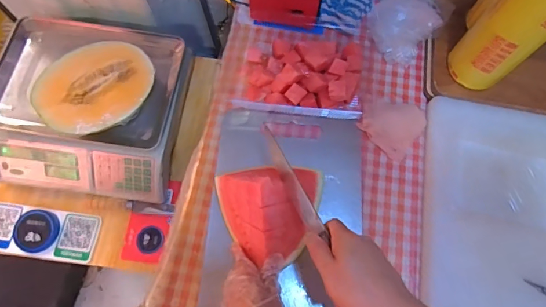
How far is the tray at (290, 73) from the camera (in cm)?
69.4
